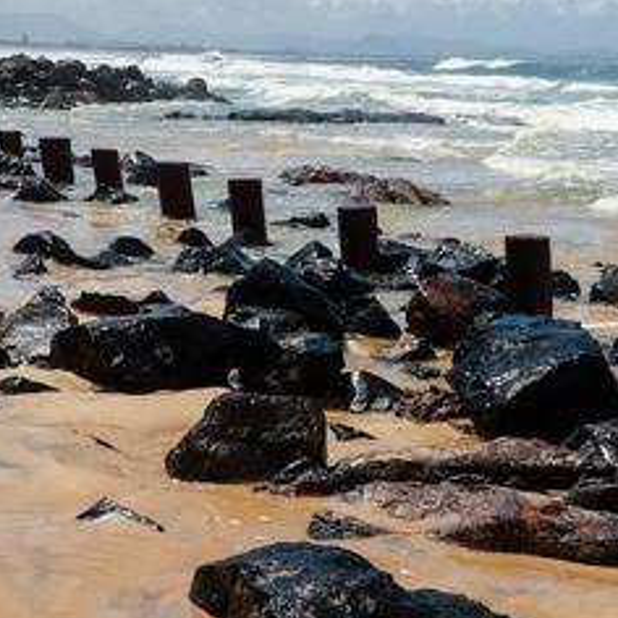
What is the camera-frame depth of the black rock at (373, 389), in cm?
645.3
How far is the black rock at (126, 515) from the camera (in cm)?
408.6
